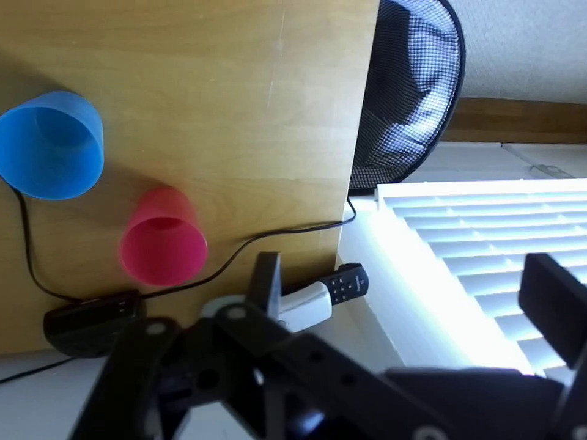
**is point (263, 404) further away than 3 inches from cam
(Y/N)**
Y.

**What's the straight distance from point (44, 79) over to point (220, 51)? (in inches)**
6.0 inches.

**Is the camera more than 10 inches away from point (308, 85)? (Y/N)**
Y.

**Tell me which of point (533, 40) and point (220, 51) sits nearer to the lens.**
Point (220, 51).

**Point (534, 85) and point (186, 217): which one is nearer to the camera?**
Point (186, 217).

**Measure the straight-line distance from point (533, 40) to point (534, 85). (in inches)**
6.1 inches.

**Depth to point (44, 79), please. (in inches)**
15.8 inches.

